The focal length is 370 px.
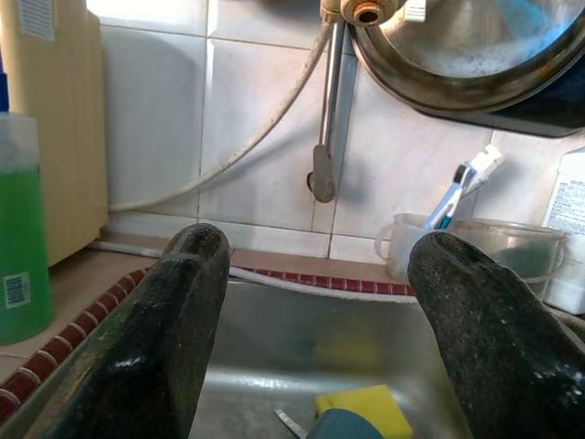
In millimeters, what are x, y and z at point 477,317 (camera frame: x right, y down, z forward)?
(37, 20, 72)

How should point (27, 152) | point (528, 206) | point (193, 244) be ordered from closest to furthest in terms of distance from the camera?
point (193, 244)
point (27, 152)
point (528, 206)

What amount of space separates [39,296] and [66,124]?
0.18 m

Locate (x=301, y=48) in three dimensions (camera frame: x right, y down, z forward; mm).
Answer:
(10, -216, 469)

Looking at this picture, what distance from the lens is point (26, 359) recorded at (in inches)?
10.82

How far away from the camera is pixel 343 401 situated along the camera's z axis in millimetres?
447

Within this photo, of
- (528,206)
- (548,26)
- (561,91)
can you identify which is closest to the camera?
(548,26)

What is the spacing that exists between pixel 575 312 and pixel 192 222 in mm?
512

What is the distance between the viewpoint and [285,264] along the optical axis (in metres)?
0.50

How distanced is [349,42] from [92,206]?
0.38m

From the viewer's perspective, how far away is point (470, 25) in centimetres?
38.9

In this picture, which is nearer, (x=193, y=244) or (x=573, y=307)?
(x=193, y=244)

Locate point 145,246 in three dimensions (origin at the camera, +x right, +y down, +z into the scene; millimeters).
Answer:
(-198, 39, 491)

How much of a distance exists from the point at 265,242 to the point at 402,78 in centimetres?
28.4

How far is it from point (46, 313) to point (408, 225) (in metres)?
0.40

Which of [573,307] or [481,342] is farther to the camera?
[573,307]

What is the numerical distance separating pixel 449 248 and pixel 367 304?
0.38 m

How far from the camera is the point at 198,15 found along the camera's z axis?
1.523 ft

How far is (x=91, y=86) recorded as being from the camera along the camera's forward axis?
0.43 metres

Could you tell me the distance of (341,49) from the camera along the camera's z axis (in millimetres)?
443

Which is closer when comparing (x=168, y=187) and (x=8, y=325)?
(x=8, y=325)

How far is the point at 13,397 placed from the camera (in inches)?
9.68

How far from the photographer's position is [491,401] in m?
0.07
